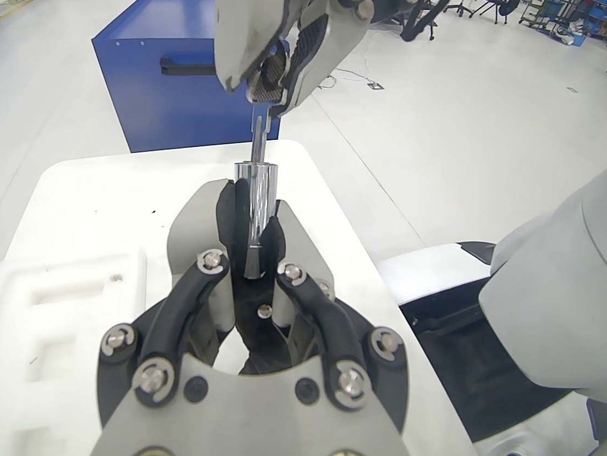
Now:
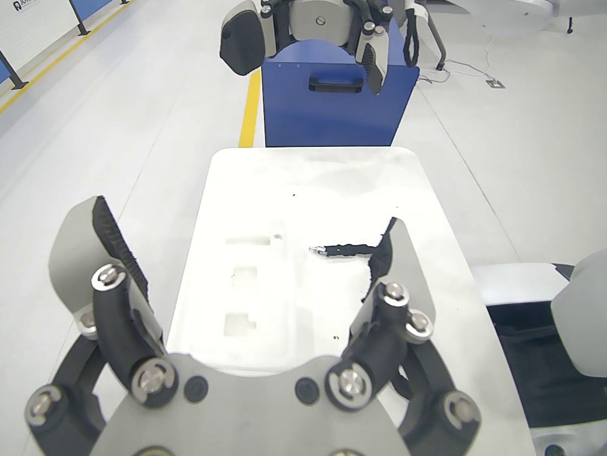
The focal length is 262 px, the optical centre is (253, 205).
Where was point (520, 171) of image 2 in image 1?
[407, 160]
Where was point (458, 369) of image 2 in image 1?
hidden
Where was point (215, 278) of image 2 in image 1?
[2, 368]
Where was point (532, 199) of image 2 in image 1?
[422, 183]
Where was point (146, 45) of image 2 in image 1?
[15, 60]
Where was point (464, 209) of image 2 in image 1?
[366, 202]
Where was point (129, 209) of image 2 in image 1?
out of view
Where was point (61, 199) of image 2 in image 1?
out of view
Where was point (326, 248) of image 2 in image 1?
hidden
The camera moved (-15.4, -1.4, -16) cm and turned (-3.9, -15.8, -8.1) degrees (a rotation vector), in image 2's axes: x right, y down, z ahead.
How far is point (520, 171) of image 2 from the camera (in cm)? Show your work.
Match in image 1: (407, 160)
Lens distortion: too large to triangulate
Depth ≈ 147.5 cm
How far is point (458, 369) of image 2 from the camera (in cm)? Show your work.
Match in image 1: hidden, so can't triangulate
Depth ≈ 41.0 cm
